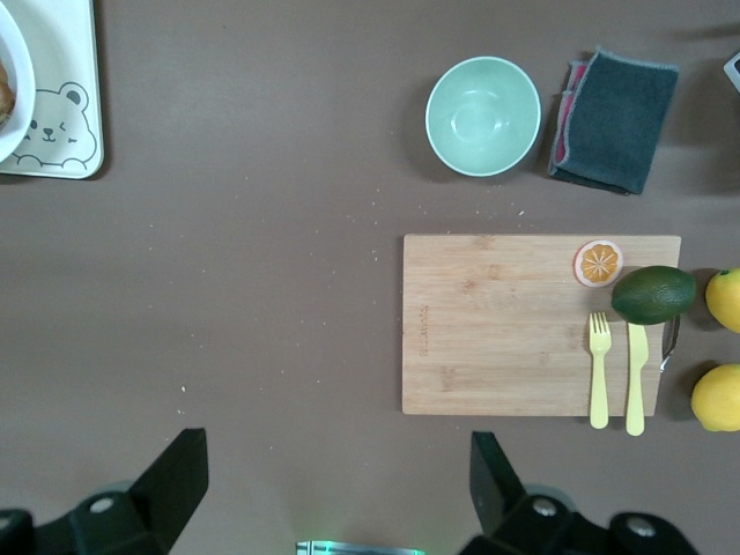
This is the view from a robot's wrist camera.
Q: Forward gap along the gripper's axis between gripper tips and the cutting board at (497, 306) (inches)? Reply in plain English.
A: 15.3 inches forward.
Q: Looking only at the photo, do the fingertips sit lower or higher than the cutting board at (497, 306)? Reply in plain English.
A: The fingertips are lower in the photo.
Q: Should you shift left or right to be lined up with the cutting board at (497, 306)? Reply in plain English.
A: Easy: right.
